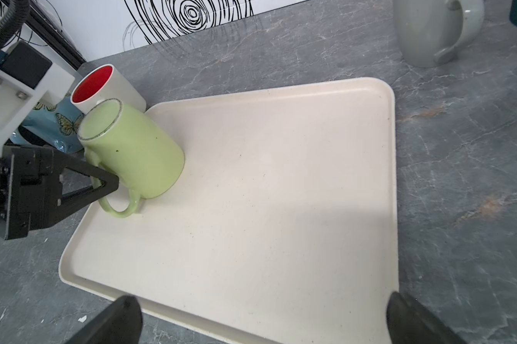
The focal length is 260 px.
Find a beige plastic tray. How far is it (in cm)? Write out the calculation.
Position in the image: (256, 255)
Opposite edges: (216, 338), (308, 84)
Apparent size = sqrt((308 - 216)^2 + (338 - 84)^2) = 270 px
Physical size: about 27.5 cm
Distance = focal length * physical size / apparent size = 260 * 27.5 / 270 = 26.5 cm
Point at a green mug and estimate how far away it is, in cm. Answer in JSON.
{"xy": [128, 147], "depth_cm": 28.0}
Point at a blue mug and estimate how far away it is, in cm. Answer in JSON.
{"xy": [52, 121], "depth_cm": 42.6}
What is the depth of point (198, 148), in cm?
35.9
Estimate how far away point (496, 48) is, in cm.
27.2
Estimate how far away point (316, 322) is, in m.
0.200
